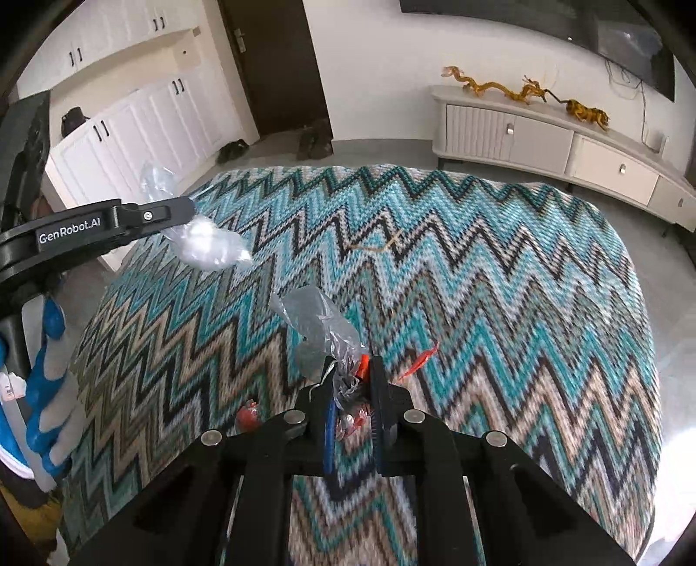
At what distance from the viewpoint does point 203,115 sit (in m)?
1.559

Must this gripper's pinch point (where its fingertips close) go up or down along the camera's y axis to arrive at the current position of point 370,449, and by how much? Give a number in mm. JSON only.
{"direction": "down", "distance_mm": 44}

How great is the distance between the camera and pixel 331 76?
42.72 inches

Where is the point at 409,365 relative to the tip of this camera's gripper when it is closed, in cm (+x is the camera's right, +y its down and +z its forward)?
(3.2, 0.4, 2.1)

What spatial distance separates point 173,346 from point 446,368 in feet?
0.676

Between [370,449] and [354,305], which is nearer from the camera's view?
[370,449]

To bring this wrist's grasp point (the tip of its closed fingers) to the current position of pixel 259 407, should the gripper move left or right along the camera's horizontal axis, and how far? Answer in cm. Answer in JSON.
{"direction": "left", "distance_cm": 5.8}

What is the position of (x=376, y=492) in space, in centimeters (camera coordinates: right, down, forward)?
(1.2, 9.9, 10.9)

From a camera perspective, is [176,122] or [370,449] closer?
[370,449]

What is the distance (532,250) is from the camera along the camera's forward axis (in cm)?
18.5

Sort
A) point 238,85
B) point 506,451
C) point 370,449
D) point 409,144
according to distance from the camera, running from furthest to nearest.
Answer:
point 238,85, point 409,144, point 370,449, point 506,451

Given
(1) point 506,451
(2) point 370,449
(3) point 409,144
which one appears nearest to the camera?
(1) point 506,451

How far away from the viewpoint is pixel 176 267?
24.5 cm

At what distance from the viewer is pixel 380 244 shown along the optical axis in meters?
0.214

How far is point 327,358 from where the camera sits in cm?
11.6

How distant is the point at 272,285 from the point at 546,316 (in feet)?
0.675

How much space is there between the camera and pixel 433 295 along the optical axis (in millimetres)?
177

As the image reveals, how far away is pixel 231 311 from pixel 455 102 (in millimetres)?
1127

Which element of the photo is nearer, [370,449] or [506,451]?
[506,451]

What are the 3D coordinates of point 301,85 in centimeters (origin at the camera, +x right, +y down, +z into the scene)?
(-40.7, -166.2, 159.9)

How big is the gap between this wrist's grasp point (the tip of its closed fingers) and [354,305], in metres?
0.061

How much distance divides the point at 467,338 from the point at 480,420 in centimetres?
5.2

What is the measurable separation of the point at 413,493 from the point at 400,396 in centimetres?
6.6

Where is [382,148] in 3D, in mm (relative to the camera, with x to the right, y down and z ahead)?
(162, -818, 1322)

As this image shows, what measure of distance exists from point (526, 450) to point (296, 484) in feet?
0.414

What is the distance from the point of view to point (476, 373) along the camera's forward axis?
13.9 centimetres

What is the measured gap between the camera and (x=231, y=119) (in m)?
1.806
